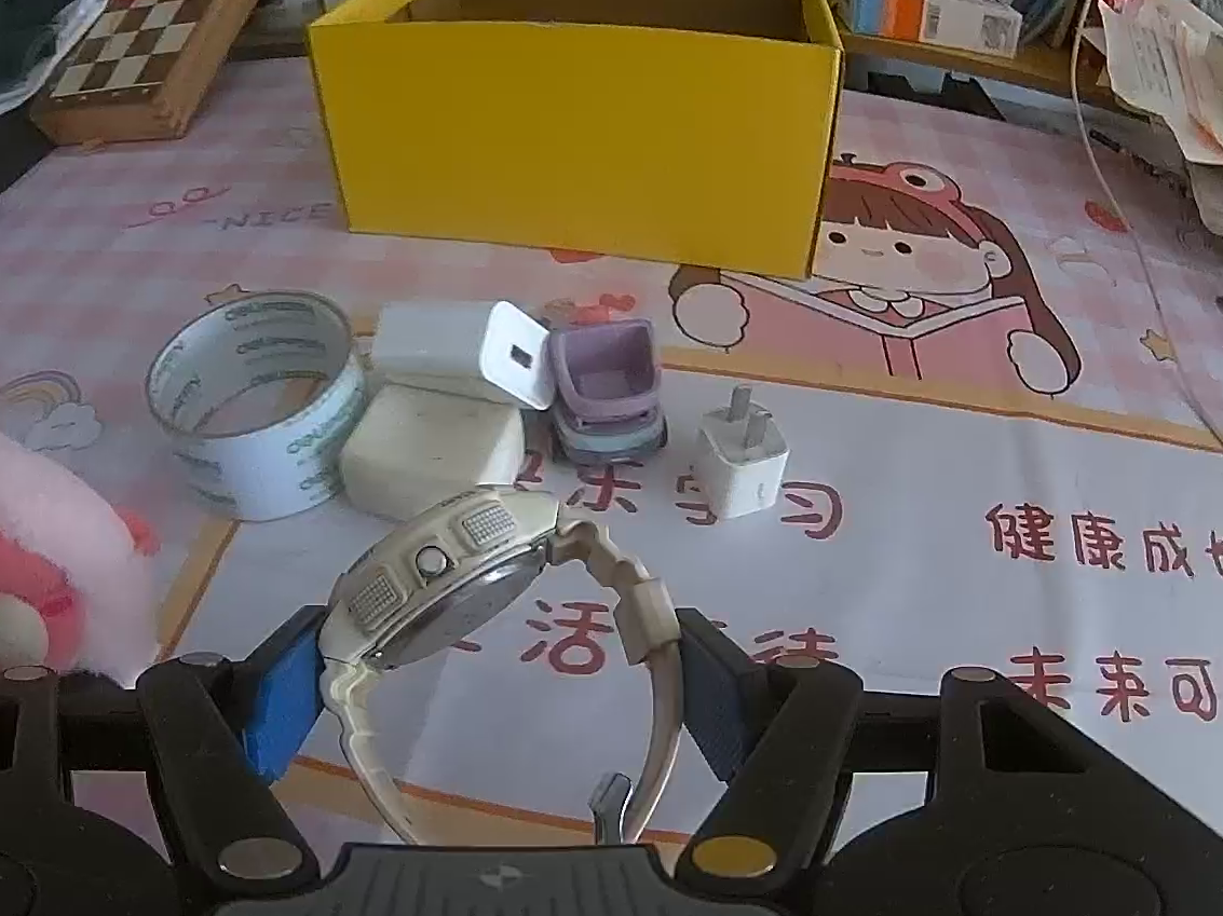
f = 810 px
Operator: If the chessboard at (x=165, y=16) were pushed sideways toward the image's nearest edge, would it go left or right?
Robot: left
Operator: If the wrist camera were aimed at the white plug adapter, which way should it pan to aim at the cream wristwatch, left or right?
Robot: left
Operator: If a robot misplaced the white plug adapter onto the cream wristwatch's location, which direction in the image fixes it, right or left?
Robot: right
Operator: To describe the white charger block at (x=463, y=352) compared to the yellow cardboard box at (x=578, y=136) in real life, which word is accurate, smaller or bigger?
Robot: smaller
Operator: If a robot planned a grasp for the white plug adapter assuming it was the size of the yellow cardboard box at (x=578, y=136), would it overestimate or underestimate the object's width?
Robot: overestimate
